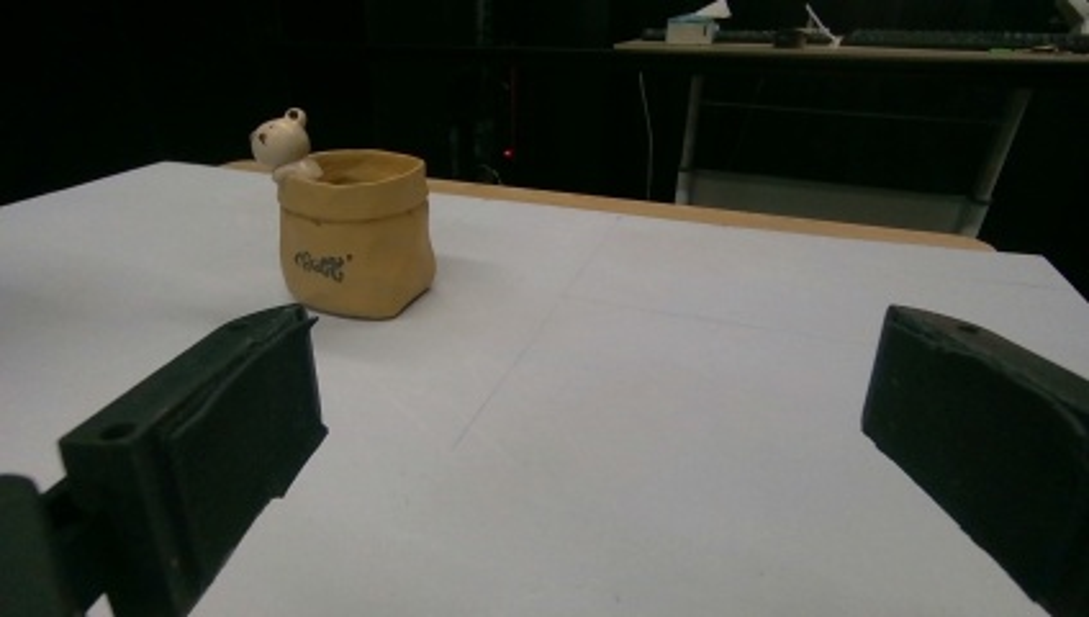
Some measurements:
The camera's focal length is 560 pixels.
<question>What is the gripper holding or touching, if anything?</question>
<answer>The gripper isn't holding anything; its jaws are apart and empty.</answer>
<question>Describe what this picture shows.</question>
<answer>Between two dark open gripper jaws, a white-covered table holds a tan sack-shaped pot with a small pale bear figure on its rim, and another desk stands in the dark background.</answer>
<question>The pot at (355, 235) — how wide is it in reality? Use a full sentence.</question>
<answer>The breadth of the pot at (355, 235) is about 77 millimetres.</answer>
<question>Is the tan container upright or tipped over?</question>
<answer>It is standing upright with its open top facing up.</answer>
